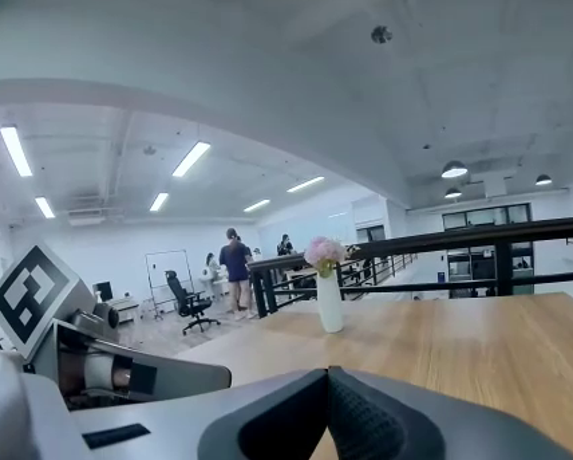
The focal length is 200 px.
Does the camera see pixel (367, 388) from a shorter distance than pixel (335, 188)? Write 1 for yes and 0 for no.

1

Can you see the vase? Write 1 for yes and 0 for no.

1

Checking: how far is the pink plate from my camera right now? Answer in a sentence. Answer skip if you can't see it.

skip

